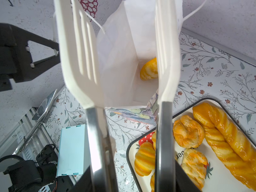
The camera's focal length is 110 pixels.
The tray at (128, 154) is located 30.8 cm from the end effector's fingertips.
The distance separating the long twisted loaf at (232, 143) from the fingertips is 35.0 cm.
